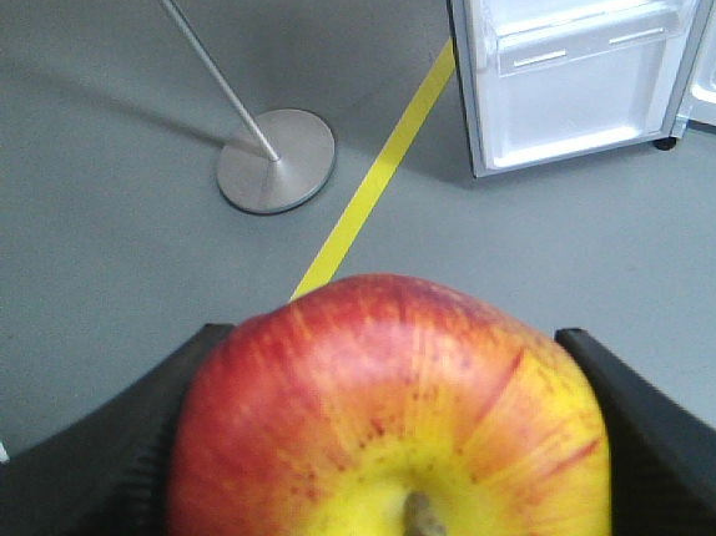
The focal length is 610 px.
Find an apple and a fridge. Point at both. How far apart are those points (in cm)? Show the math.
Apple: at (387, 405), depth ~ 8.6 cm
Fridge: at (589, 36), depth ~ 87.8 cm
Offset in the image plane ~ 39.0 cm
Depth offset = 87.8 - 8.6 = 79.2 cm
Straight-line distance = sqrt(offset in the image plane**2 + depth offset**2) = sqrt(39.0**2 + 79.2**2) = 88.3 cm
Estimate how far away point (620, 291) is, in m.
1.12
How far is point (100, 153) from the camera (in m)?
1.56
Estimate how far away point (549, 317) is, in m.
1.12
